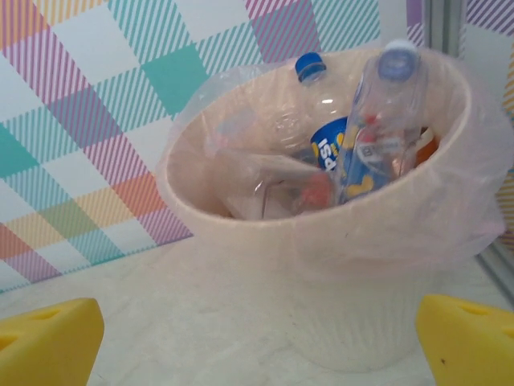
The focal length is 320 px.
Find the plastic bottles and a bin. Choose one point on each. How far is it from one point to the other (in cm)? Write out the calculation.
Plastic bottles: pixel (353, 161), depth ~ 27.4 cm
Bin: pixel (361, 265), depth ~ 19.7 cm
Difference in the image plane ~ 7.6 cm
Depth difference = 27.4 - 19.7 = 7.7 cm
Distance = sqrt(difference in the image plane**2 + depth difference**2) = sqrt(7.6**2 + 7.7**2) = 10.8 cm
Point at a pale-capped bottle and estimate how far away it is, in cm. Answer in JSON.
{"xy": [384, 104], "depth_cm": 28.7}
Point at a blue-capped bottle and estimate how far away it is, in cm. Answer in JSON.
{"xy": [317, 112], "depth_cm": 36.7}
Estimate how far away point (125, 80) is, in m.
0.48
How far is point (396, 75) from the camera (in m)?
0.28
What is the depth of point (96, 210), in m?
0.64
